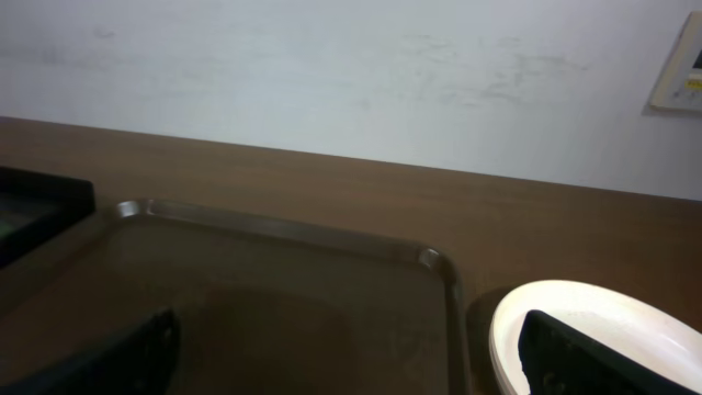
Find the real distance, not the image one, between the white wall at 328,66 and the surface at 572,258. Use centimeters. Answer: 43.7 cm or so.
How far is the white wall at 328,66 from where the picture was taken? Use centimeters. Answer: It's 57.1 cm away.
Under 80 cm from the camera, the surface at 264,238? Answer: Yep.
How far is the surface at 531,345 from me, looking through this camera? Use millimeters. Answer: It's about 89 mm away.
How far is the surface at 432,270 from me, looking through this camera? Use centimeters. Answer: That's 37.6 cm.
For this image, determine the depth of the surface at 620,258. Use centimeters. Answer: Estimated at 42.3 cm.
